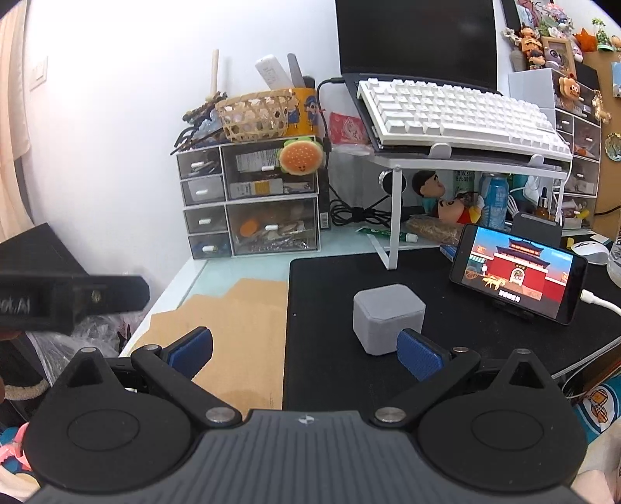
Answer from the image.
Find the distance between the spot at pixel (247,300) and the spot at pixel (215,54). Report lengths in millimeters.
453 millimeters
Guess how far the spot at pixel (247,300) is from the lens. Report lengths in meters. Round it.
0.35 meters
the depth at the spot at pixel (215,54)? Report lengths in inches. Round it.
17 inches
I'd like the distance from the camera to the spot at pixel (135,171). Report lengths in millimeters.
558 millimeters
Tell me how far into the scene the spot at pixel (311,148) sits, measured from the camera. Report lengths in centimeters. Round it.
38 centimeters
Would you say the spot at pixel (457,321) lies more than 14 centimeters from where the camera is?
yes
